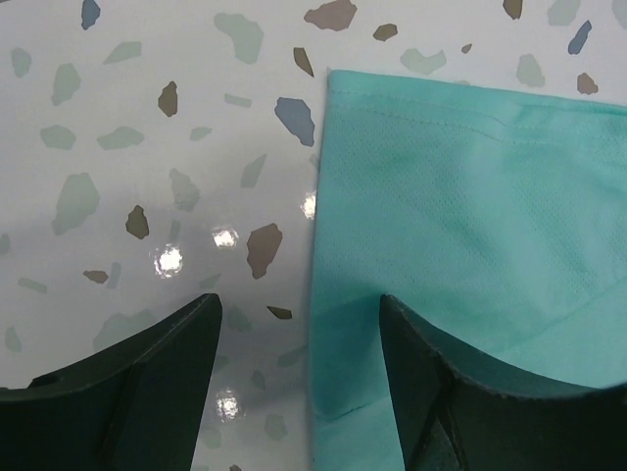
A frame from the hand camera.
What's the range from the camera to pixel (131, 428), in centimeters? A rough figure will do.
8 cm
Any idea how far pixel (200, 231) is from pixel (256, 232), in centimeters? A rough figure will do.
2 cm
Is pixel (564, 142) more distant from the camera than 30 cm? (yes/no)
no
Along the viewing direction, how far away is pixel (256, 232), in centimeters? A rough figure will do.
15 cm
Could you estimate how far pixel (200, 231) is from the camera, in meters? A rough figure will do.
0.15 m
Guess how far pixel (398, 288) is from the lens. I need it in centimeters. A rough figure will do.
16 cm
